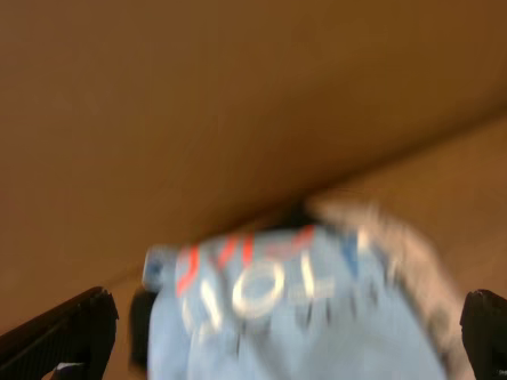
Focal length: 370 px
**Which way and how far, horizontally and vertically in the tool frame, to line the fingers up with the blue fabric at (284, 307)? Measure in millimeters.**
3 mm to the left; 123 mm down

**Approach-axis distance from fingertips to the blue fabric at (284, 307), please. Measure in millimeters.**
126 mm

